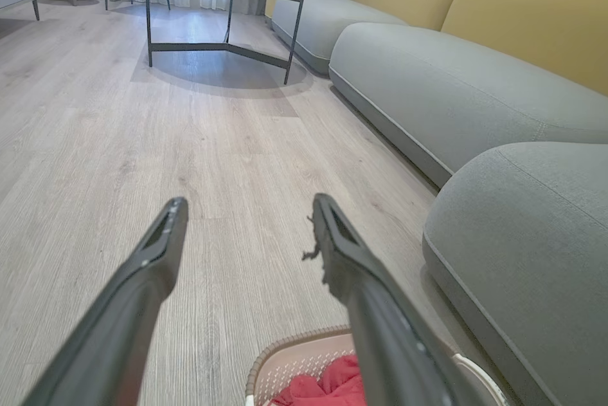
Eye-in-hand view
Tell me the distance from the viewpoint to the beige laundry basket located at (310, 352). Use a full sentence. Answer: Along the camera's viewing axis, the beige laundry basket located at (310, 352) is 16.8 inches out.
